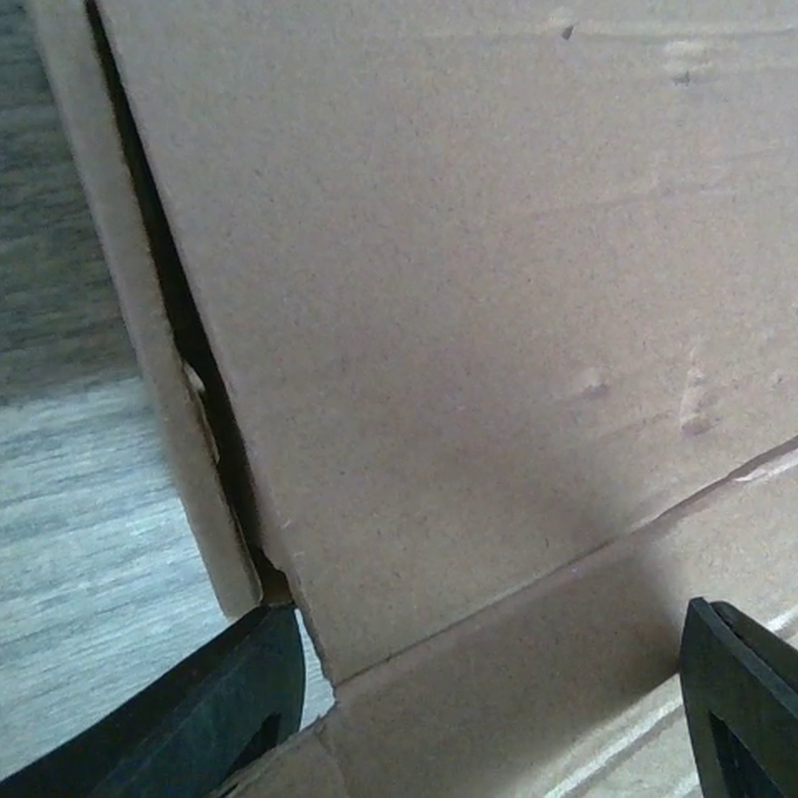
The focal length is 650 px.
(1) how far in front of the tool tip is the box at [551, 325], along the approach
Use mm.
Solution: The approach depth from the fingertips to the box at [551, 325] is about 19 mm.
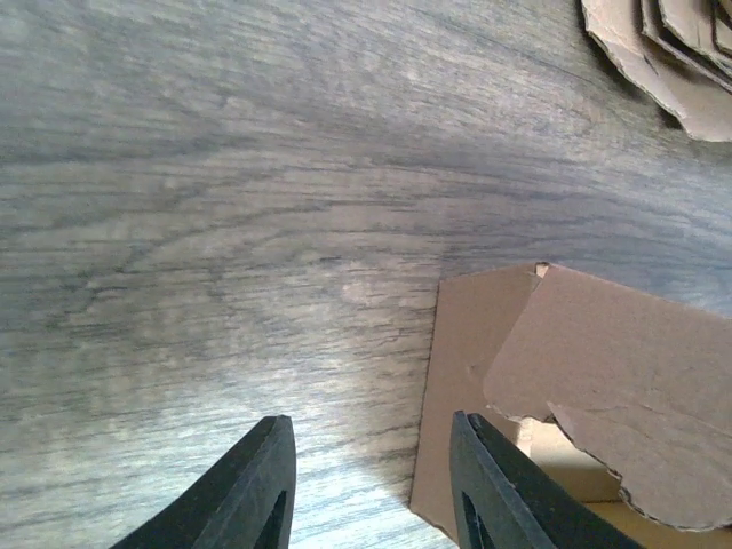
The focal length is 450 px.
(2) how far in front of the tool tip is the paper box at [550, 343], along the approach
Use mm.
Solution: The approach depth from the fingertips to the paper box at [550, 343] is about 35 mm.
